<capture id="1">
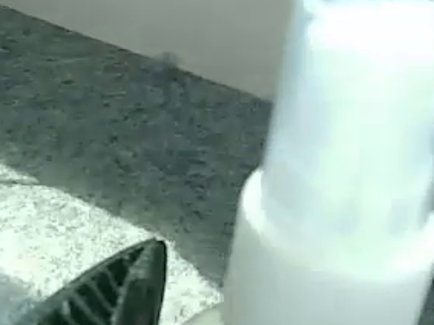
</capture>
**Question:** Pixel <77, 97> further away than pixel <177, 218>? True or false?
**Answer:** True

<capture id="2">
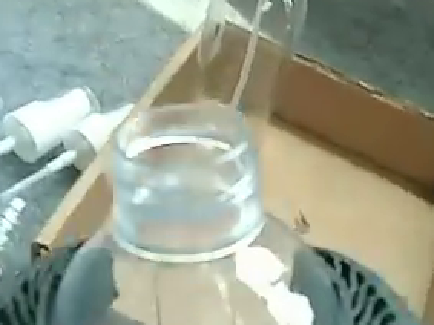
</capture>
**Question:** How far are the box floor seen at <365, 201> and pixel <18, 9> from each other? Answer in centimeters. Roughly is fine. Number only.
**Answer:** 21

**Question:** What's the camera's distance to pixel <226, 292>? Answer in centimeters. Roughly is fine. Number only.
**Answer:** 10

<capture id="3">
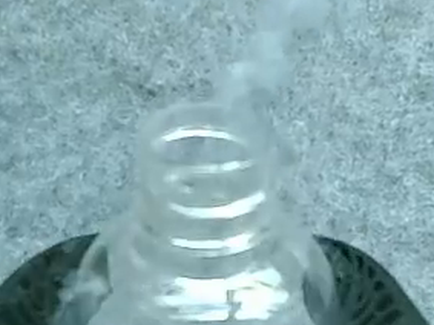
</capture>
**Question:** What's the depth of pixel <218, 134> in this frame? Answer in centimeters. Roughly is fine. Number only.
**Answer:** 18

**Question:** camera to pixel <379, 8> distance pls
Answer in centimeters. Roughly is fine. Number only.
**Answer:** 20

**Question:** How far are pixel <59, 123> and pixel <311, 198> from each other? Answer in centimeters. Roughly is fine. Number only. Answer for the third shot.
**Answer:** 7

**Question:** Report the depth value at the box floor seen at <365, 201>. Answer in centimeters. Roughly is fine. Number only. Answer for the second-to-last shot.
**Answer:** 33

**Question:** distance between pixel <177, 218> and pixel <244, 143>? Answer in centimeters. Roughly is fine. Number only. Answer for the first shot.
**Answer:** 6

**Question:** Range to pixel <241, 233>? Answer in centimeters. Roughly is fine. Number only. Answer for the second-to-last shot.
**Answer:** 10

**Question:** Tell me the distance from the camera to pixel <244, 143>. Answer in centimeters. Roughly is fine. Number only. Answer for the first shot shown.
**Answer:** 29

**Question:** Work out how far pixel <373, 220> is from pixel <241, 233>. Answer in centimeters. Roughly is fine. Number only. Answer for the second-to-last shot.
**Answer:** 24

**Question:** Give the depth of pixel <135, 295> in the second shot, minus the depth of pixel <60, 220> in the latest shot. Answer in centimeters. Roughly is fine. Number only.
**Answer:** -8

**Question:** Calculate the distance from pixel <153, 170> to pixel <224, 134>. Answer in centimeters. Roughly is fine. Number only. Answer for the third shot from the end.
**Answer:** 4

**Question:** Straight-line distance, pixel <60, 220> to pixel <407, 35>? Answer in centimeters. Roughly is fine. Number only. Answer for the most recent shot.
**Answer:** 11

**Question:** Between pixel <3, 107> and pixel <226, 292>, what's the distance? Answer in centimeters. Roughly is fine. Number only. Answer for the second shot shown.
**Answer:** 25

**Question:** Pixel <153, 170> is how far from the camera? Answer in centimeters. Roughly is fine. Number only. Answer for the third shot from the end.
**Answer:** 27

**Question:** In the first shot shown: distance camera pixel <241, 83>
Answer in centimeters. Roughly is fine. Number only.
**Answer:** 32

